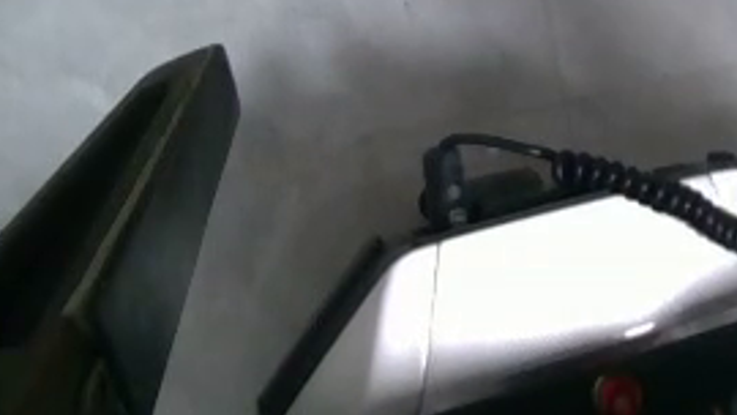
How much is the distance from pixel x=599, y=75 to pixel x=481, y=279?
[1] 22.6 cm
[2] 32.5 cm
2
What depth does the camera see pixel x=481, y=279 at?
[1] 51.3 cm
[2] 89.8 cm
1
Pixel x=607, y=260: less than 110 cm from camera?
[1] Yes
[2] No
1
I want to know how far pixel x=599, y=75 is from the camera.
[1] 76.1 cm
[2] 40.5 cm
1
Quick one: depth of pixel x=443, y=394?
[1] 27.7 cm
[2] 52.5 cm
[3] 14.6 cm
2
I'd like to know which is nearer the camera: pixel x=271, y=156 or pixel x=590, y=323.
[1] pixel x=590, y=323
[2] pixel x=271, y=156
1
